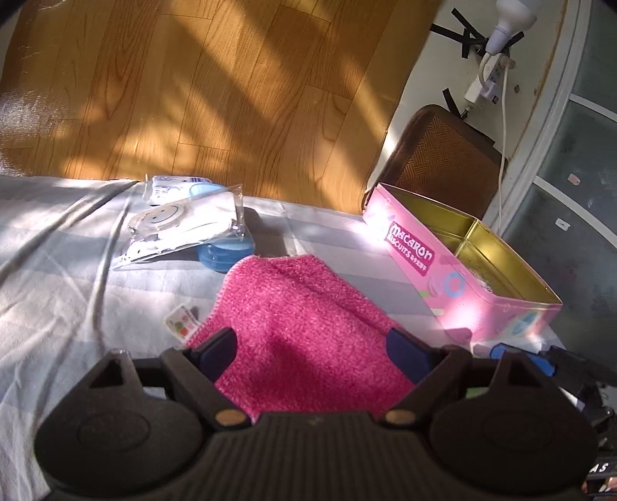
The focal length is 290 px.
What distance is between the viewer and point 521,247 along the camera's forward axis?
62.2 cm

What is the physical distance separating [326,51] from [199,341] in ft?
1.491

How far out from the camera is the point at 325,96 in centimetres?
42.9

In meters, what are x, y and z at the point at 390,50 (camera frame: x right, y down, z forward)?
(0.130, -0.379, 0.391)

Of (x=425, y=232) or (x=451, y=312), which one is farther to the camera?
(x=425, y=232)

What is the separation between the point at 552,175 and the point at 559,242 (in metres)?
0.178

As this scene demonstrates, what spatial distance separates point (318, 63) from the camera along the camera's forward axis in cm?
38.7

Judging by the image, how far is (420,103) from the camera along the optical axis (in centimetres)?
47.8

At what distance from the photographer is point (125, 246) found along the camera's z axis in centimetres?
23.2

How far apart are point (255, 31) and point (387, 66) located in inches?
9.36

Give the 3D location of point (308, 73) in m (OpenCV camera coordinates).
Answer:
(-0.013, -0.313, 0.394)

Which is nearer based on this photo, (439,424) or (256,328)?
(439,424)

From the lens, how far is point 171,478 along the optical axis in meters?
0.038

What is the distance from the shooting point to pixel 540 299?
43.4 centimetres

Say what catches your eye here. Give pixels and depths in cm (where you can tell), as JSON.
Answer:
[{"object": "pink towel", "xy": [304, 308], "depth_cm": 19.7}, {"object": "sheet", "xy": [58, 270]}]

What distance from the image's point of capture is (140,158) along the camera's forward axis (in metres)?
0.361

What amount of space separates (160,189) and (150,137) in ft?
0.419

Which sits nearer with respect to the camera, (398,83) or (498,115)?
(398,83)
